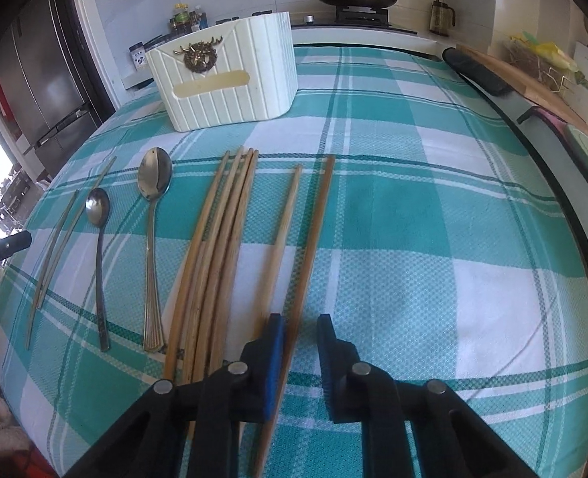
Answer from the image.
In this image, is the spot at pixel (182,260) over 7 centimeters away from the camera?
Yep.

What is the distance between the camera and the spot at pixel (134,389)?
Around 10.6 centimeters.

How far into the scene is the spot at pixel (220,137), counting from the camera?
Around 25.1 centimeters.

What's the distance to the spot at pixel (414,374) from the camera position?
Around 9.9 centimeters.

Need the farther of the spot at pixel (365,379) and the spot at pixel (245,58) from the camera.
The spot at pixel (245,58).

